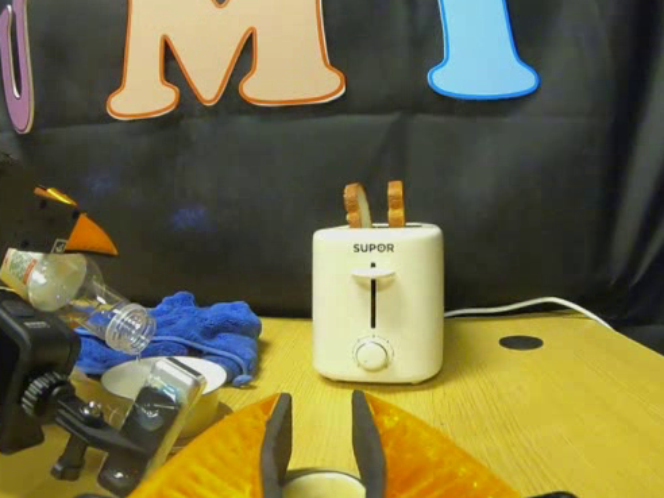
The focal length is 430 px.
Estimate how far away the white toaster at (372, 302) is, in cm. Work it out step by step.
True size ≈ 12.5 cm
Endpoints: (312, 302), (443, 302)
Apparent size = 443 - 312 = 131 px
Depth = focal length · true size / apparent size = 430 · 12.5 / 131 = 41.0 cm
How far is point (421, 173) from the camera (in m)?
0.598
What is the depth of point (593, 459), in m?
0.205
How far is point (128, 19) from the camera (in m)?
0.601
